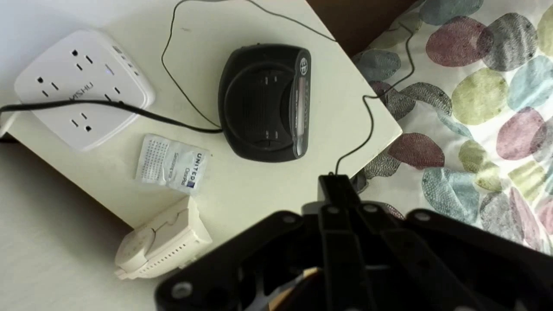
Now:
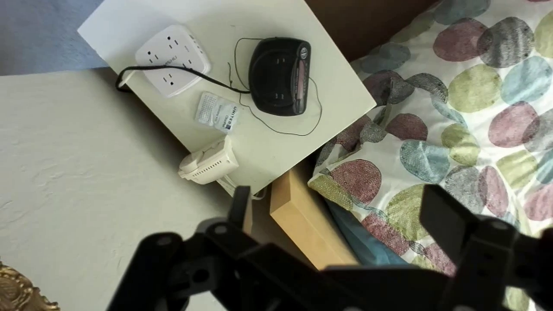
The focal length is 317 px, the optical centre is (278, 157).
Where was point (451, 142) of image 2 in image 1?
[473, 165]
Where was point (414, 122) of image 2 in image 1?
[424, 144]
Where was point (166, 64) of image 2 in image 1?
[75, 97]
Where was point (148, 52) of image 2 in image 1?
[39, 80]
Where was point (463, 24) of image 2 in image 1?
[457, 23]
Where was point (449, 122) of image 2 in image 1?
[463, 140]
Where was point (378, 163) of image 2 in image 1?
[399, 205]
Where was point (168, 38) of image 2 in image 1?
[74, 53]
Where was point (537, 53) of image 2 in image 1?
[541, 52]
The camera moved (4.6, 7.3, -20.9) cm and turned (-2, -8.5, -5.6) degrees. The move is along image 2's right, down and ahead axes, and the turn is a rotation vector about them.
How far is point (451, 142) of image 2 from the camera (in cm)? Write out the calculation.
Same point in image 1: (473, 165)
Lens distortion: small
Without the rotation = (473, 165) rotated by (2, 8.5, 5.6) degrees = (543, 178)
Parallax in x = 543 − 451 = 92 px
Pixels from centre = 543 − 278 = 265 px
Depth = (focal length × move right − pixels from centre × move ahead) / parallax = (317 × 4.6 − 265 × (-20.9)) / 92 = (1458.2 − (-5538.5)) / 92 = 6996.7 / 92 = 76.1 cm
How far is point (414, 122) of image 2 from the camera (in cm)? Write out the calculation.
Same point in image 1: (424, 144)
Lens distortion: small
Without the rotation = (424, 144) rotated by (2, 8.5, 5.6) degrees = (487, 149)
Parallax in x = 487 − 414 = 73 px
Pixels from centre = 487 − 278 = 209 px
Depth = (focal length × move right − pixels from centre × move ahead) / parallax = (317 × 4.6 − 209 × (-20.9)) / 73 = (1458.2 − (-4368.1)) / 73 = 5826.3 / 73 = 79.8 cm
